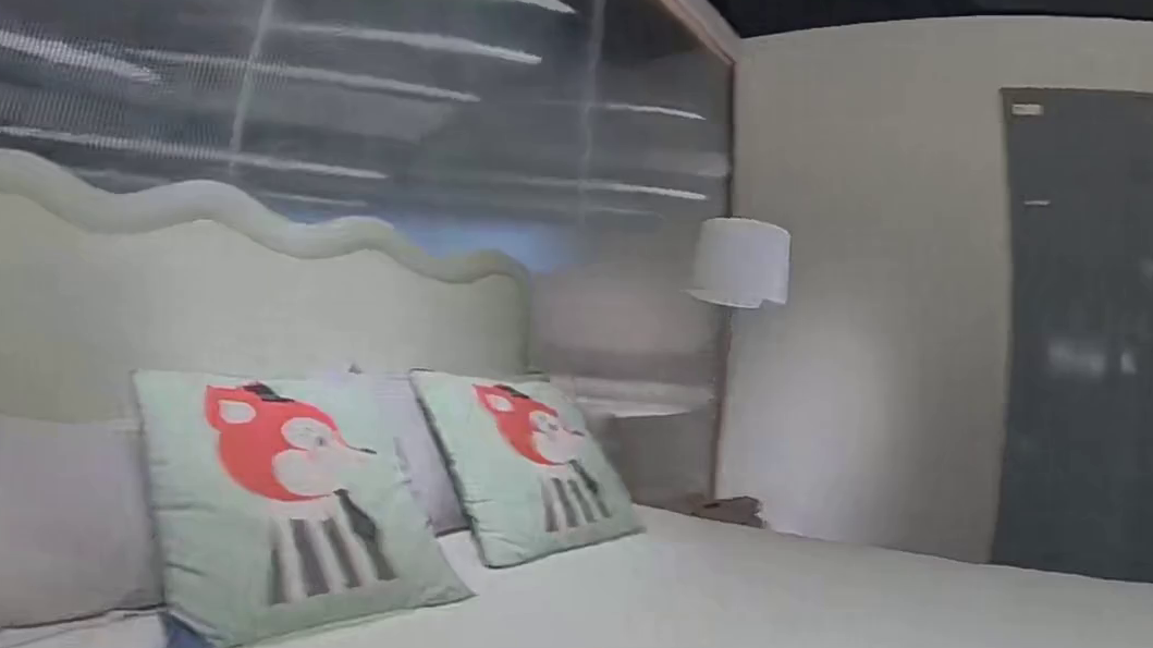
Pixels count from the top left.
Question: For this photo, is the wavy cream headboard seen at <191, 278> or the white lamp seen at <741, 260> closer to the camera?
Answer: the wavy cream headboard

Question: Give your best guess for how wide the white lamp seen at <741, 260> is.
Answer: 0.35 meters

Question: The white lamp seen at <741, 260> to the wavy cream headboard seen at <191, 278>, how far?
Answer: 1.79 meters

